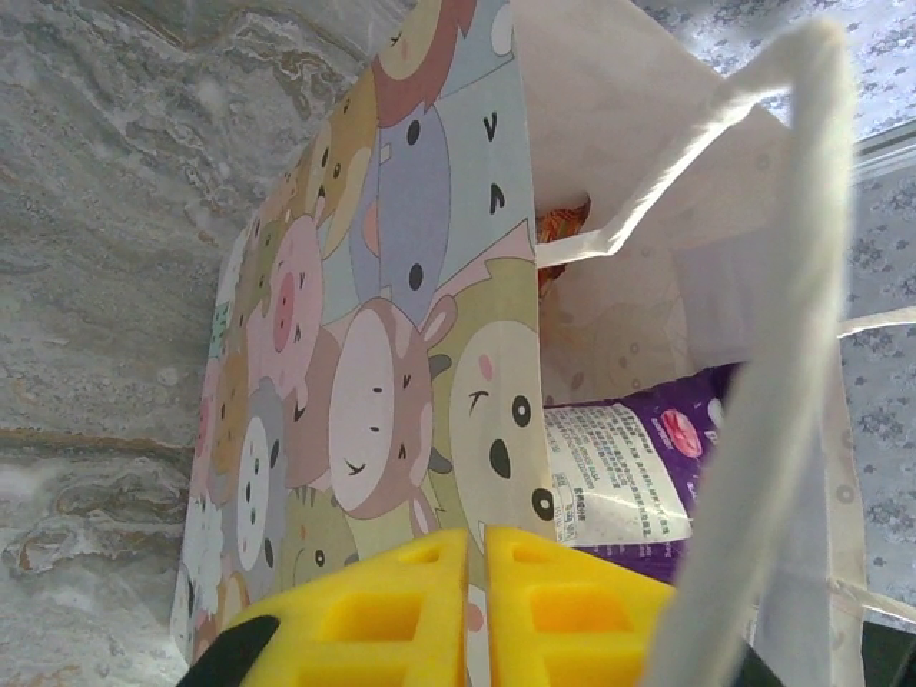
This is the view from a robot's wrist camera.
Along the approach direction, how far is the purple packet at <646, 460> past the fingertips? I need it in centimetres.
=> 6.4 centimetres.
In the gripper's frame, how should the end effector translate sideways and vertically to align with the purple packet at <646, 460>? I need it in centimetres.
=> Right: 5.1 centimetres, then down: 2.9 centimetres.
